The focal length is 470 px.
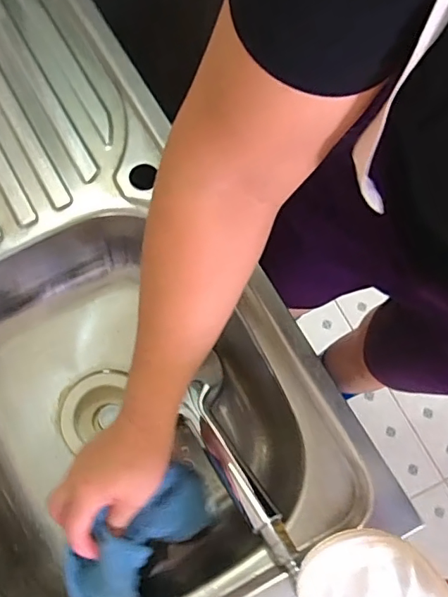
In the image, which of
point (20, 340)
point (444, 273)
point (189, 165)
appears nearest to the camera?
point (189, 165)

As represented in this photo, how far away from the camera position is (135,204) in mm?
478

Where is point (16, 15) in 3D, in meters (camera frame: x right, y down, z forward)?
(-0.240, -0.322, 0.528)

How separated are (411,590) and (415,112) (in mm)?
252

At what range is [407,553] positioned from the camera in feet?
0.984

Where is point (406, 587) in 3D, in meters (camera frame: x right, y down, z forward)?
(0.098, 0.163, 0.279)

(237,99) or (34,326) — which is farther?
(34,326)

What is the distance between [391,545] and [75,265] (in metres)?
0.401

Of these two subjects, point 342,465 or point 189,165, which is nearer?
point 189,165

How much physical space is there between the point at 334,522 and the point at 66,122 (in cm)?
47.3

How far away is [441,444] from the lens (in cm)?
117.6

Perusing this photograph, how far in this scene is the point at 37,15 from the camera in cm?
53.3

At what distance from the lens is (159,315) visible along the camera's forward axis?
0.347 metres

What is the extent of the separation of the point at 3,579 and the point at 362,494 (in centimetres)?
33.4

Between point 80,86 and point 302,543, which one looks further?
point 80,86

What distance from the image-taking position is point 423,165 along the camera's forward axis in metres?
0.271

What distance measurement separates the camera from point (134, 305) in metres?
0.556

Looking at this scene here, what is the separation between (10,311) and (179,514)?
0.954 ft

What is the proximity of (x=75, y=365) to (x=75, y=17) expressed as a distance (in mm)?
399

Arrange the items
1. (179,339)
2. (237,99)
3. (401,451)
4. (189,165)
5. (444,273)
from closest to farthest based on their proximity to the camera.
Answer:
1. (237,99)
2. (189,165)
3. (179,339)
4. (444,273)
5. (401,451)

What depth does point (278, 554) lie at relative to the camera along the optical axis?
0.388 metres

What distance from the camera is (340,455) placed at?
443 millimetres

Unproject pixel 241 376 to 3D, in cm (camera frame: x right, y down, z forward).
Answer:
(1.4, 8.7, 52.6)
